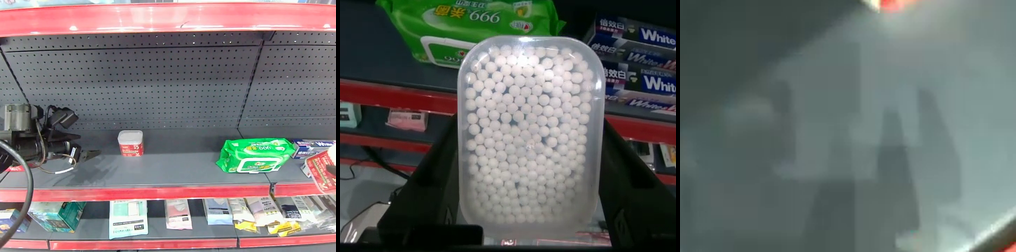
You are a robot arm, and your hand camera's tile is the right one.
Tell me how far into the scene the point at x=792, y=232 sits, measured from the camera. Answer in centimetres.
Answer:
24.2 centimetres
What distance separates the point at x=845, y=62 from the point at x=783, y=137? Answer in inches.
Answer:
2.1 inches
